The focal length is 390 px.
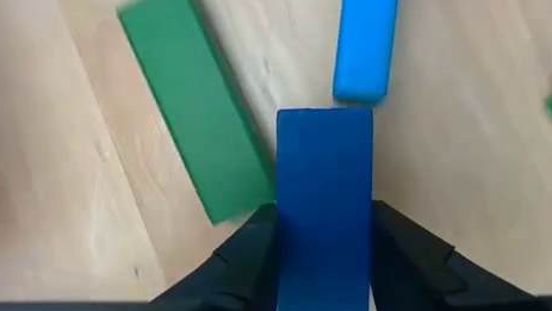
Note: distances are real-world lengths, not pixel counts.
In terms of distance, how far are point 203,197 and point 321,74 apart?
5.5 cm

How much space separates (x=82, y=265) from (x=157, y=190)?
4.0 centimetres

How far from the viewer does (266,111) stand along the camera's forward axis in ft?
0.425

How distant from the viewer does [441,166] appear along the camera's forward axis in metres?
0.123

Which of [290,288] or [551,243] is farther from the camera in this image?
[551,243]

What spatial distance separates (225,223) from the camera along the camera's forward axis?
0.132 m

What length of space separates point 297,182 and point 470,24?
0.258ft

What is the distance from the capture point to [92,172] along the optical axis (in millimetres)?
138

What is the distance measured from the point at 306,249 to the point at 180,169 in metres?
0.060

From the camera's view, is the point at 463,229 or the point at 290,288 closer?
the point at 290,288

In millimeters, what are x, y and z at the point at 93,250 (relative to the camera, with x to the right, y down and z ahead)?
(-66, 34, 139)

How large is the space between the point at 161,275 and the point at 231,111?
6.5cm

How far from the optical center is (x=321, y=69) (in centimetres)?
12.7

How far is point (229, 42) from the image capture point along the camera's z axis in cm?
13.0

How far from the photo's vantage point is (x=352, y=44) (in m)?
0.102

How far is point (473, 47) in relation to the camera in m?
0.120

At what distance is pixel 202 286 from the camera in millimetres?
63

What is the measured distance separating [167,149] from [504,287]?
4.22 inches

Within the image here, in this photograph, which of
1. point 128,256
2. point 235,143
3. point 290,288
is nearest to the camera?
point 290,288

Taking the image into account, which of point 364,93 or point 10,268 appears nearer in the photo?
point 364,93

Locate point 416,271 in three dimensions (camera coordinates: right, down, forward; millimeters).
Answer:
(25, 21, 68)

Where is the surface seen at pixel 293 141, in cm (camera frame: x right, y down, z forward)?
(0.4, -0.3, 9.3)

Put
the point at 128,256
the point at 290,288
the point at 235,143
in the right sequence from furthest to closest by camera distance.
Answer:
the point at 128,256
the point at 235,143
the point at 290,288
